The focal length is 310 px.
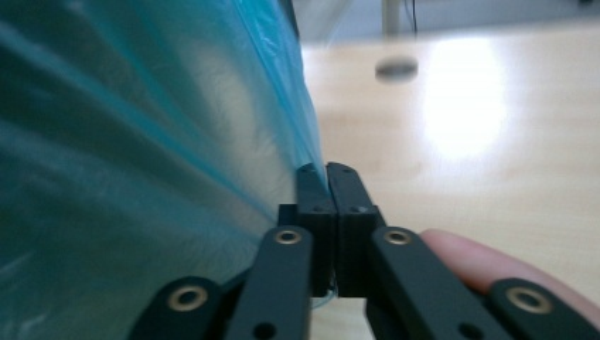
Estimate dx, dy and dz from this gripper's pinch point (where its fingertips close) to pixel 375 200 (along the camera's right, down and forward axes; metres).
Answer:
(0.050, 0.017, 0.126)

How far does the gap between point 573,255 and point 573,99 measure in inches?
6.45

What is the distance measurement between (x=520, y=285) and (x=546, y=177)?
0.211 metres

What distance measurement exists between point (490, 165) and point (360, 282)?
0.208 meters

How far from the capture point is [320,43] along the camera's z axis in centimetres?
203.4

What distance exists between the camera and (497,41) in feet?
1.191

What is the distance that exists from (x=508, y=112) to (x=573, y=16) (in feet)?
6.507

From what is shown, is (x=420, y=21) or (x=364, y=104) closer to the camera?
(x=364, y=104)

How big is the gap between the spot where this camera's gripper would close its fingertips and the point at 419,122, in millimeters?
213

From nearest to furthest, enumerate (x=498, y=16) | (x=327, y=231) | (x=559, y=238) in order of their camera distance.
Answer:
(x=327, y=231), (x=559, y=238), (x=498, y=16)

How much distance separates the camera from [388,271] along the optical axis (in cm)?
6.1

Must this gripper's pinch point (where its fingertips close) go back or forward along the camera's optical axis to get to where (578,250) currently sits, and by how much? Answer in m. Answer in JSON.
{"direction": "forward", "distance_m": 0.067}

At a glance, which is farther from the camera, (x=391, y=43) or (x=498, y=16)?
(x=498, y=16)

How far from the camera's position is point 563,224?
0.191m

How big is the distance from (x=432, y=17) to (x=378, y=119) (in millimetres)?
2055

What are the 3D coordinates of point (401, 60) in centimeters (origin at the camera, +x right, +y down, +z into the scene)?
(12.7, -13.6, 38.1)

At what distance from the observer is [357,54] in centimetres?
42.0

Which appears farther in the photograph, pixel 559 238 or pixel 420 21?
pixel 420 21

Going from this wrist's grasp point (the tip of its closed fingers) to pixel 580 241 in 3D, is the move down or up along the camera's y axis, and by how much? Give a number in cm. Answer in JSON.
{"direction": "down", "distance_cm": 3.6}

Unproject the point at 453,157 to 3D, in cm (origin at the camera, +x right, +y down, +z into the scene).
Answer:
(12.6, -0.9, 25.0)

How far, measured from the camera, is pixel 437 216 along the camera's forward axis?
0.216 m

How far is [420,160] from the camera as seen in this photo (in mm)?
257

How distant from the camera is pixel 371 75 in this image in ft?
1.220

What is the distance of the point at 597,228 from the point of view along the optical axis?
0.608 ft

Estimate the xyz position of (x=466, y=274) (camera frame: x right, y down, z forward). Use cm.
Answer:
(3.6, 2.2, 6.5)

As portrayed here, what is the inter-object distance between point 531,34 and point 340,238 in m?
0.420

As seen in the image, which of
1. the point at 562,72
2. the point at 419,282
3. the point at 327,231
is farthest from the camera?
the point at 562,72
